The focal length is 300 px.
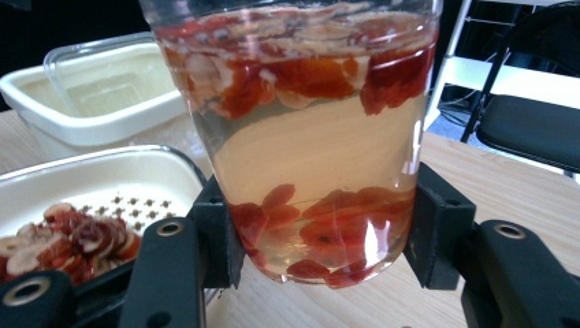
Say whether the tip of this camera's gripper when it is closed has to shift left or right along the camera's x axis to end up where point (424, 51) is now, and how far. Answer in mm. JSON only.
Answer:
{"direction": "right", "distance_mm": 19}

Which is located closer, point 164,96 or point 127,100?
point 164,96

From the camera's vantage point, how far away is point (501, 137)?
2.765 ft

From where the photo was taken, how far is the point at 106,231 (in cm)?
14.1

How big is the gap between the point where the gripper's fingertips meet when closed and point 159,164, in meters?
0.13

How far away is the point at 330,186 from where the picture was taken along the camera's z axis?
0.07 metres

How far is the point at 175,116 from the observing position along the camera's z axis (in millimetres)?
230

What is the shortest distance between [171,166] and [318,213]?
0.15 meters

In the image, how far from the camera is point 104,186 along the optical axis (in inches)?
7.75

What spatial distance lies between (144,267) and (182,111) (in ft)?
0.63

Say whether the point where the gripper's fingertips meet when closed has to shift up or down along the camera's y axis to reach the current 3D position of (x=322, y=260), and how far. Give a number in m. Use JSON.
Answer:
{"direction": "down", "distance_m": 0.019}

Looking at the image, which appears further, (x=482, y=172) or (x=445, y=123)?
(x=445, y=123)

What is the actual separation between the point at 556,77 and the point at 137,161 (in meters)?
1.82

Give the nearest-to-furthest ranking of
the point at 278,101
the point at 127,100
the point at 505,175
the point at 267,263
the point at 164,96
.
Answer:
1. the point at 278,101
2. the point at 267,263
3. the point at 164,96
4. the point at 127,100
5. the point at 505,175

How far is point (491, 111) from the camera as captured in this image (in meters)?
0.93

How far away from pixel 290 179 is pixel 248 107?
19mm

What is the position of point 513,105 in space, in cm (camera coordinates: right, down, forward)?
(73.8, -19.1, 97.1)

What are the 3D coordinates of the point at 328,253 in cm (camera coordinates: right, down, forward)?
(1.0, 2.4, 7.8)

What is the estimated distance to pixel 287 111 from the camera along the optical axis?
0.06 metres

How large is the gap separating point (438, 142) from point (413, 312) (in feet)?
0.98

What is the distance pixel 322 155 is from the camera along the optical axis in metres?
0.07

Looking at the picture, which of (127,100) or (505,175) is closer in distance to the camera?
(127,100)

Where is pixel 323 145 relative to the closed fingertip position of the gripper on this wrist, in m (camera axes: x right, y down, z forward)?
(-0.001, -0.010, -0.048)

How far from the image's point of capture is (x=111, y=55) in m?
0.32

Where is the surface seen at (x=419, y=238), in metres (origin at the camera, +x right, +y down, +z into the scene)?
(0.036, 0.021, 0.081)

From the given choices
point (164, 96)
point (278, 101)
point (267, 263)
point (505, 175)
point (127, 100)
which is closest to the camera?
point (278, 101)

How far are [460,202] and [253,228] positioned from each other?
0.05 metres
